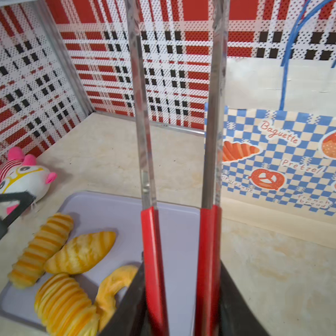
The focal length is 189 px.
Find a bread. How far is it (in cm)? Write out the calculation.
Pixel: (80, 252)
Edge pixels: (70, 239), (93, 267)
Apparent span = √((93 - 70)² + (267 - 239)²) = 36 px
Actual span ≈ 6.9 cm
Distance from the camera = focal length × actual span / apparent span = 189 × 6.9 / 36 = 36.2 cm
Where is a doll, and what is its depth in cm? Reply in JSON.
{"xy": [24, 177], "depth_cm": 47.9}
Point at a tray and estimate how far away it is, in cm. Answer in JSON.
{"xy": [112, 212], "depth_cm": 47.6}
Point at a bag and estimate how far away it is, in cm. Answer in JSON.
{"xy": [316, 162], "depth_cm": 25.8}
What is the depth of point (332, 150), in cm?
23.8
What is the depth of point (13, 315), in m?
0.349
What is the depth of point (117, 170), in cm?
57.9
